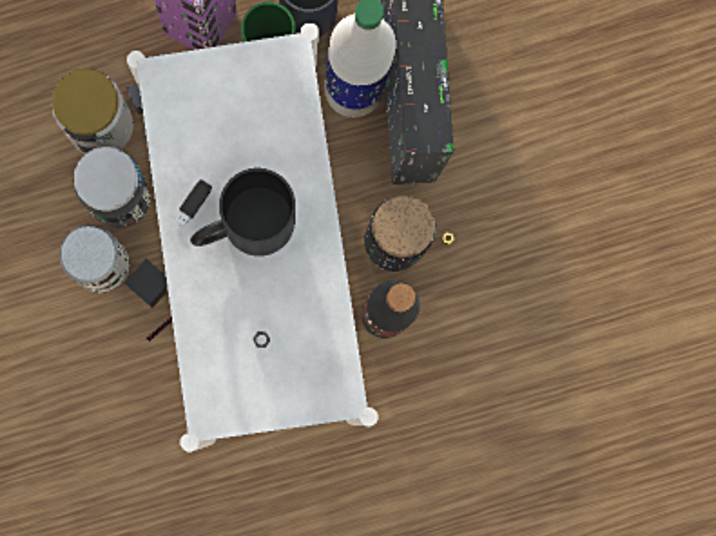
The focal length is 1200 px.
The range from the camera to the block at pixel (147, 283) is 151 cm.
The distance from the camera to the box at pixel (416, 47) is 143 cm.
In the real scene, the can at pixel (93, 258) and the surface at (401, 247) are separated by 37 cm, point to point.
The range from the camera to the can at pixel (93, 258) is 144 cm.
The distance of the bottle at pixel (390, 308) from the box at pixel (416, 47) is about 31 cm.
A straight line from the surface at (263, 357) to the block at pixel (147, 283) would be 32 cm long.
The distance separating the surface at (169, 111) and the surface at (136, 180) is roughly 19 cm.
